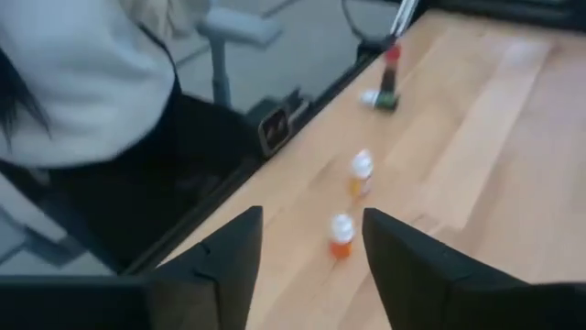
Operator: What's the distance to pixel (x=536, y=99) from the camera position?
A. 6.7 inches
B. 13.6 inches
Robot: B
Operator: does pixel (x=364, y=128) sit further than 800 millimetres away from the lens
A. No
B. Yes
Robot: A
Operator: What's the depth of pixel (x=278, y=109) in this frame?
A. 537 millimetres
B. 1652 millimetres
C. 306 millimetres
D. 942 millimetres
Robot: C
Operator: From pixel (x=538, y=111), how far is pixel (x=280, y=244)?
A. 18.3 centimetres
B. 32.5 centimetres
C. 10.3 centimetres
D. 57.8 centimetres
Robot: B
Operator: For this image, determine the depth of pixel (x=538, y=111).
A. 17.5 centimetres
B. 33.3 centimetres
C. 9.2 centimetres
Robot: B
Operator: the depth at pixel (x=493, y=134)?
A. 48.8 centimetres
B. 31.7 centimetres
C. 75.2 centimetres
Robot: B
